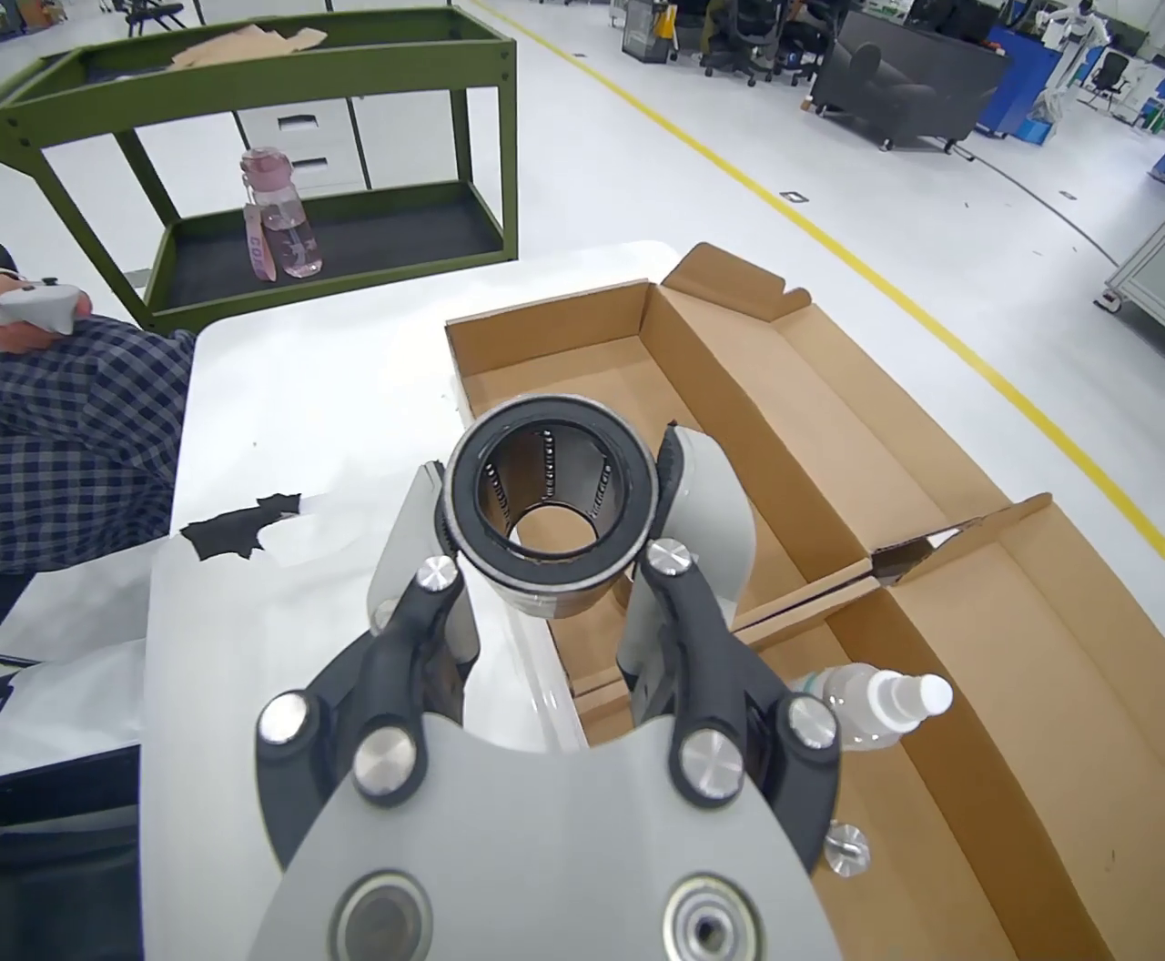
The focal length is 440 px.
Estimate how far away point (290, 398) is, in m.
0.428
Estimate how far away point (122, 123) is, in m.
0.492
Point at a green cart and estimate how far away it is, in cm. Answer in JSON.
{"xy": [291, 90], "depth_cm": 53.9}
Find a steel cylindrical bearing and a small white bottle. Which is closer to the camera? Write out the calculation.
Steel cylindrical bearing: pixel (551, 520), depth: about 35.8 cm
Small white bottle: pixel (868, 693), depth: about 18.7 cm
Compare the depths: 18.7 < 35.8
Closer: small white bottle
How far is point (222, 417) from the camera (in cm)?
41.4
